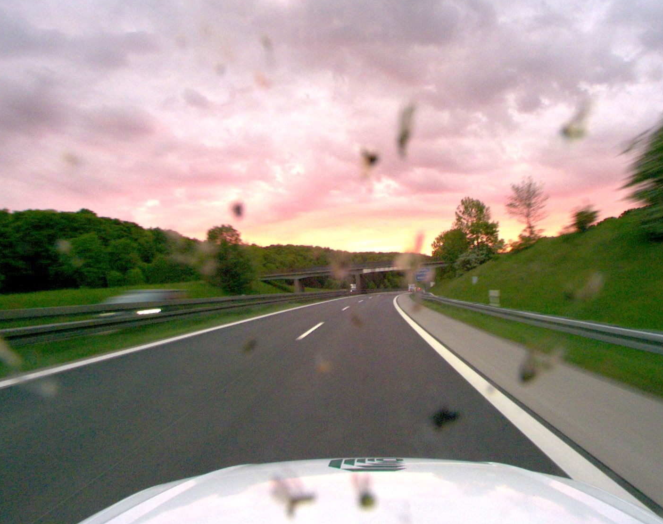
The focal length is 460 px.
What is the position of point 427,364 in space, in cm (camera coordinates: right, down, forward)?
(189, 198, 871)

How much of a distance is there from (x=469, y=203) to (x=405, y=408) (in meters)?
71.4

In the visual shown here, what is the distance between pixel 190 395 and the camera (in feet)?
21.6

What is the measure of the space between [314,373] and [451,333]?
295 inches

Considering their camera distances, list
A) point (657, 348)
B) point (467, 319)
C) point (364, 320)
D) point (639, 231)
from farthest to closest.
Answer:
point (639, 231), point (364, 320), point (467, 319), point (657, 348)

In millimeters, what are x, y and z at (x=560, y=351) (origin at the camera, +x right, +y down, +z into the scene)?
(4772, 1842, 9135)

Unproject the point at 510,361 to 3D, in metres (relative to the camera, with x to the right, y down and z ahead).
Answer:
(3.56, 1.96, 8.74)

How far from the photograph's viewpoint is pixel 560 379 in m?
6.97

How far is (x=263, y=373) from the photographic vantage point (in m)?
8.16

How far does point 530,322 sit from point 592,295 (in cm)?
672

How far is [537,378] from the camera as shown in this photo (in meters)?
7.13

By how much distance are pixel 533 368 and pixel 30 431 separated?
24.7ft

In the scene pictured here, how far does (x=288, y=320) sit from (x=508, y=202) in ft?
123

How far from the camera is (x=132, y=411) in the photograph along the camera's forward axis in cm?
585

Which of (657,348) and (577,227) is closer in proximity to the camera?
(657,348)

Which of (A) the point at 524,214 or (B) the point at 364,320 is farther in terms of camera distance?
(A) the point at 524,214

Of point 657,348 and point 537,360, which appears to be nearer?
point 657,348

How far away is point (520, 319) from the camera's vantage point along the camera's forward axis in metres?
12.5

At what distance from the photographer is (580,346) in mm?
8872

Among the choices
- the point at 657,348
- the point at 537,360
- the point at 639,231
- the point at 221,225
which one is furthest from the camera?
the point at 221,225

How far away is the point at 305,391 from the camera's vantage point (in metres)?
6.71

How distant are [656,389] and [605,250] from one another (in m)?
19.4

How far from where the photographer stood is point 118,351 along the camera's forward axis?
1140cm
